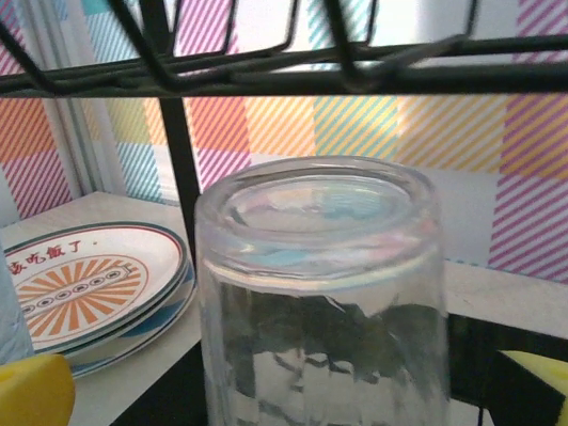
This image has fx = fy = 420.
Prompt: From this vantage point, how far off is point (104, 49)?
A: 0.28 m
B: 1.14 m
C: 0.57 m
Response: C

Prompt: From this vantage point, how far off is point (498, 269)?
A: 0.38 m
B: 0.10 m
C: 0.20 m
D: 0.73 m
Response: A

Prompt: From this vantage point, how far off is point (506, 396)?
A: 0.09 m
B: 0.02 m
C: 0.01 m
D: 0.04 m
Response: A

Prompt: From this vantage point, how far off is point (549, 31)?
A: 0.11 m
B: 0.06 m
C: 0.18 m
D: 0.30 m
Response: D

Prompt: From this vantage point, how far off is point (72, 423)?
A: 0.49 m
B: 0.12 m
C: 0.25 m
Response: C

Prompt: From this vantage point, how far off is point (505, 353)?
A: 0.09 m
B: 0.05 m
Response: A

Prompt: What's the range from the camera to point (346, 138)?
A: 0.69 m
B: 0.42 m
Response: B

